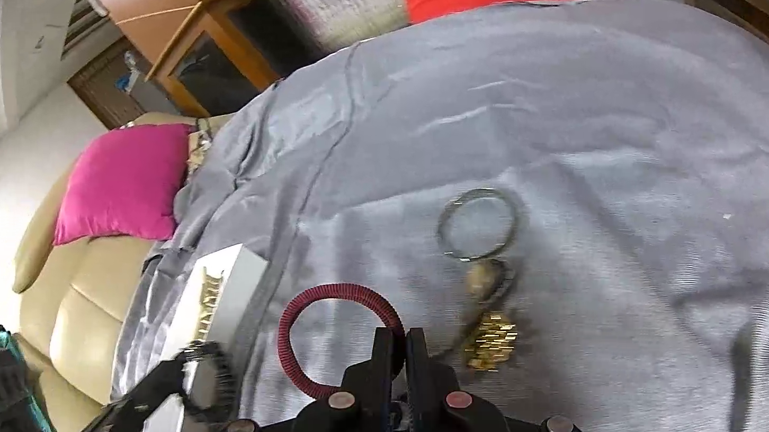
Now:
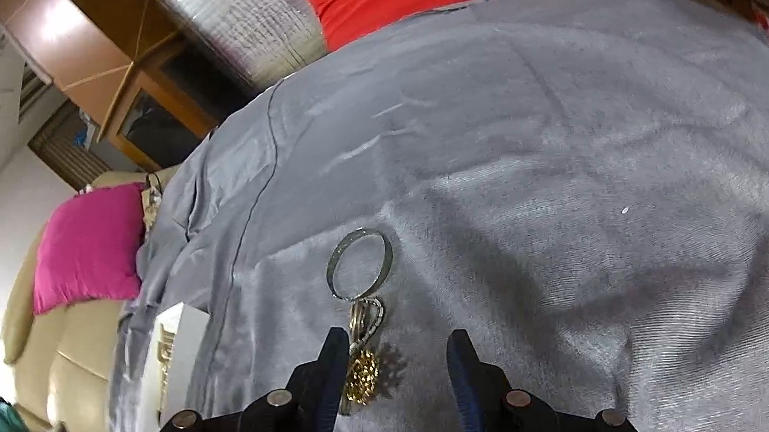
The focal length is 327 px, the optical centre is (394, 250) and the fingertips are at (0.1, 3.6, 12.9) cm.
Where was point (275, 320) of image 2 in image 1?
[361, 275]
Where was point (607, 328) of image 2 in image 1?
[727, 310]
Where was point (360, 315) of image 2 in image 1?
[491, 274]
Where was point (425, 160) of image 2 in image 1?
[543, 136]
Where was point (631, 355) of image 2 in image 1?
[745, 337]
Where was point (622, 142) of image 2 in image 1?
[722, 157]
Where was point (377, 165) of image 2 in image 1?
[487, 133]
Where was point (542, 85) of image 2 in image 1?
[647, 91]
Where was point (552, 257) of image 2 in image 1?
[674, 244]
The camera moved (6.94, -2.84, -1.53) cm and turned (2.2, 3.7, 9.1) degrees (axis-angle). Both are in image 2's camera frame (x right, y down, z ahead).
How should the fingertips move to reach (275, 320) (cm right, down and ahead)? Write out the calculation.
In image 1: (361, 275)
Lens distortion: too large to triangulate
Depth ~ 28.6 cm
Right of the camera ~ -11.1 cm
Down from the camera ~ 6.5 cm
From the fingertips = (right, down, depth) - fingertips = (-11.1, 6.5, 28.6) - (0.1, 3.6, 12.9) = (-11.2, 2.9, 15.7) cm
Is that point where the fingertips would close? no
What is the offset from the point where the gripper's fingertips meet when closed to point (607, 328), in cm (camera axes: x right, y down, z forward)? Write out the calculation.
In image 1: (727, 310)
Lens distortion: too large to triangulate
Depth ~ 12.4 cm
Right of the camera ~ 9.8 cm
Down from the camera ~ 3.6 cm
From the fingertips = (right, down, depth) - fingertips = (9.8, 3.6, 12.4) - (0.1, 3.6, 12.9) = (9.7, 0.0, -0.5) cm
Is that point where the fingertips would close? no
